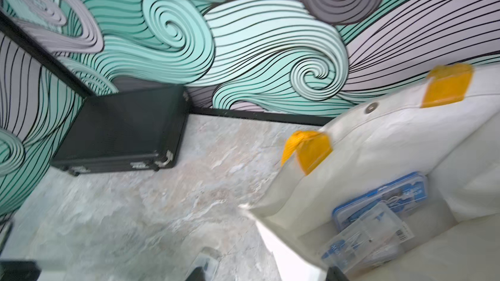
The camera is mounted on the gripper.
### From fingertips to the yellow handle at column 308, row 152, what's the distance?
About 11.7 cm.

### From fingertips to the blue-rimmed case at column 379, row 198, what's the distance?
About 27.9 cm.

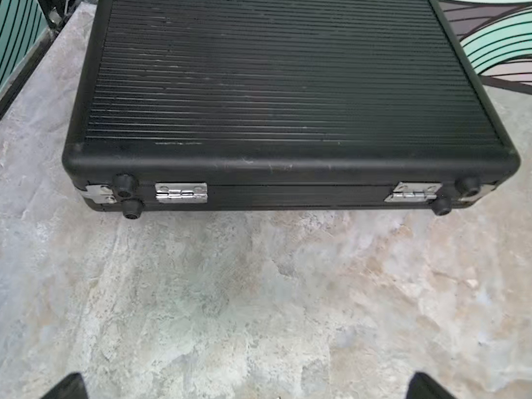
### From fingertips to the ribbed black hard briefcase, what's the distance?
About 19.5 cm.

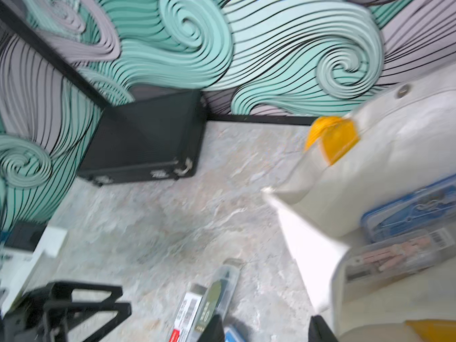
### From fingertips to the blue case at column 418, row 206, what's the distance?
About 30.8 cm.

